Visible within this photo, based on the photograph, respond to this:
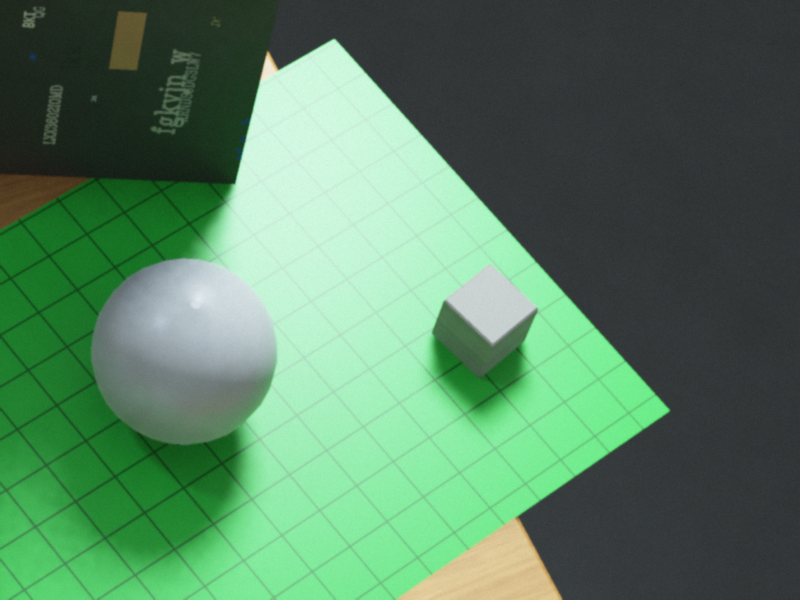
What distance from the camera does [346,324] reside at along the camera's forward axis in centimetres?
110.9

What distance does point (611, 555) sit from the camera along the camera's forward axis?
207.5cm

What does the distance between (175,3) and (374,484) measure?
191 millimetres

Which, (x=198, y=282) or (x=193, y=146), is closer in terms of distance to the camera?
(x=198, y=282)

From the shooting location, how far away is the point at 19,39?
104.2 centimetres

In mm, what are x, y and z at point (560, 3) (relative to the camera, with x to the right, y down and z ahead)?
(127, -235, 2322)

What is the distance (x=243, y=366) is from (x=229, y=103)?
11.2 cm

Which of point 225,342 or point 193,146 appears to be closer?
point 225,342

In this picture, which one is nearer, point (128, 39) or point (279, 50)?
point (128, 39)

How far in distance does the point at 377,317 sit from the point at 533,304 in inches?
2.39

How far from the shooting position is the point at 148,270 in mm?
1042

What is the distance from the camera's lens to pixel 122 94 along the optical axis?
1075 millimetres

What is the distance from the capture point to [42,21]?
40.68 inches

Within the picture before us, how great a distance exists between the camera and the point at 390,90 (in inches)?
88.52

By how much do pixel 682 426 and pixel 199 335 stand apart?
3.794 feet

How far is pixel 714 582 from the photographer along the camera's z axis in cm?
207.8

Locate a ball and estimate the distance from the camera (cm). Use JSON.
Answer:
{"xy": [184, 351], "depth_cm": 101.9}

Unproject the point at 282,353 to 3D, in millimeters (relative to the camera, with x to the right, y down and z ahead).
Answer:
(-44, 20, 1098)
